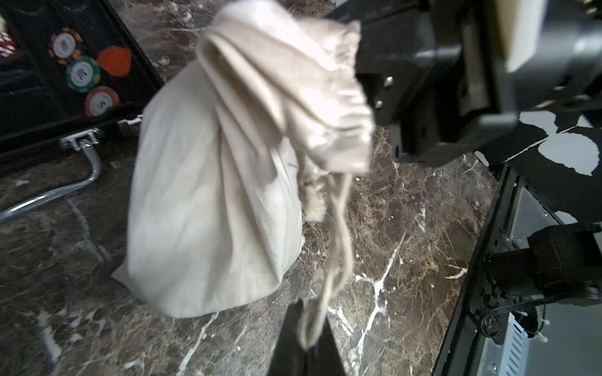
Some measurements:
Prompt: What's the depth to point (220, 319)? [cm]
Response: 24.6 centimetres

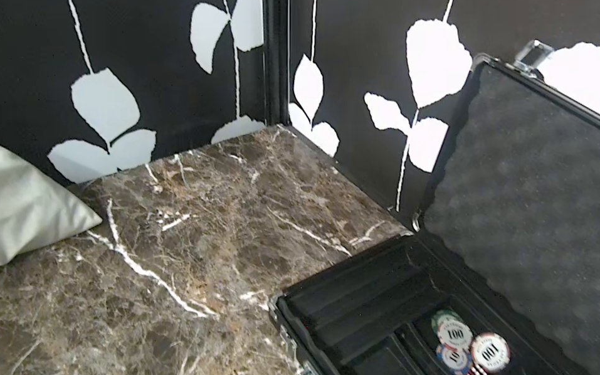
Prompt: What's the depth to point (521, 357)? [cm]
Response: 38.7 centimetres

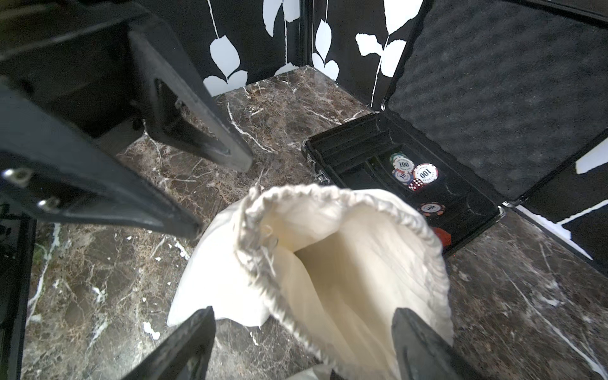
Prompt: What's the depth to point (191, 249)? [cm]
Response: 33.4 centimetres

